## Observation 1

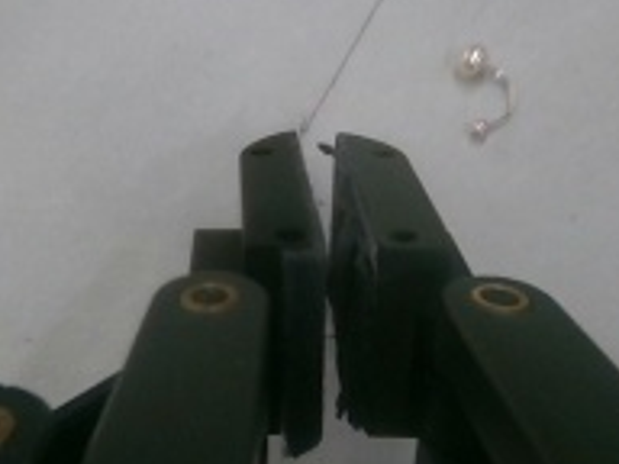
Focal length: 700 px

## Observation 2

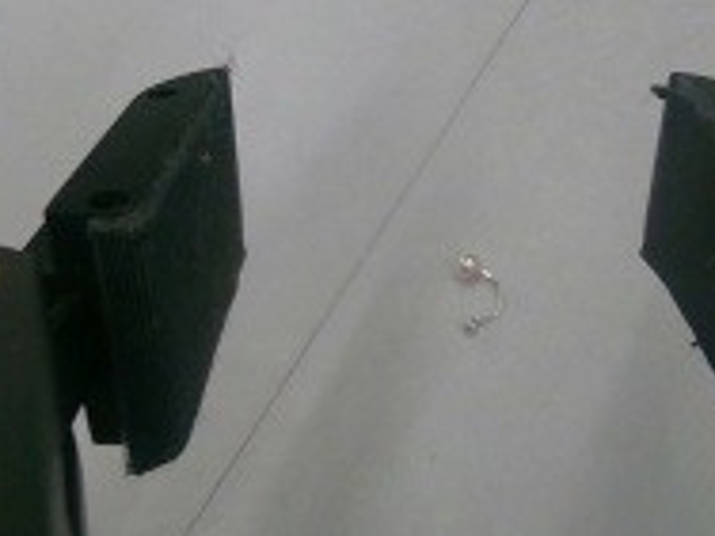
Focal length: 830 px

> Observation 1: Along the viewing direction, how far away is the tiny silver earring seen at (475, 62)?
12.2 centimeters
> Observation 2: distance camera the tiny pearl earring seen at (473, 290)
16.8 centimeters
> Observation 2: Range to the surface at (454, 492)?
15.5 centimeters
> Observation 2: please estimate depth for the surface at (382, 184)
17.6 centimeters
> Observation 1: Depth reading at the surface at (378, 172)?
9.8 centimeters
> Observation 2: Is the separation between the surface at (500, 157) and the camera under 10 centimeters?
No
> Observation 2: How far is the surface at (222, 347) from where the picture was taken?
16.3 centimeters
